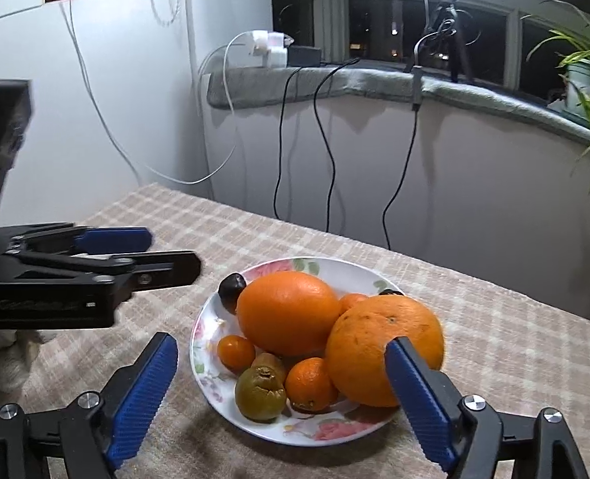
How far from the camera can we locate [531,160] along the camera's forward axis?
346mm

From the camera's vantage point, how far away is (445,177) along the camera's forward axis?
17.36 inches

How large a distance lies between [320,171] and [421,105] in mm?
224

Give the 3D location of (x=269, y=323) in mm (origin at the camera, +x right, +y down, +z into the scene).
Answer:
(-17, 57, 203)

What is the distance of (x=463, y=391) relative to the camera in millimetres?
196

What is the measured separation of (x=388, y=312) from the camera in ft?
0.551

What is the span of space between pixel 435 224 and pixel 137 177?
555mm

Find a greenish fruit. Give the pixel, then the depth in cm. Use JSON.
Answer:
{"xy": [259, 393], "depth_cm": 16.5}

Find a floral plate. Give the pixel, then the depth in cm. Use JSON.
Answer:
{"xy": [352, 432], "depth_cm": 15.3}

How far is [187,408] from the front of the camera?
193 mm

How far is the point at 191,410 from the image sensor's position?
0.192 m

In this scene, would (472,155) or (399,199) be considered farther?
(399,199)

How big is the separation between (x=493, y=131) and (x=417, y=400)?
43.0cm

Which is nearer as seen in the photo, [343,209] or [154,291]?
[154,291]

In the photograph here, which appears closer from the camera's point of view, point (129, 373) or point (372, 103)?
point (129, 373)

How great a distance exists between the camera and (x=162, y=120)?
0.546 metres

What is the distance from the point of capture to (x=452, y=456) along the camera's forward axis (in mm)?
56

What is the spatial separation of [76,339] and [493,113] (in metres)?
0.583

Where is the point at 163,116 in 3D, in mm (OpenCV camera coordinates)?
(-260, -253, 546)
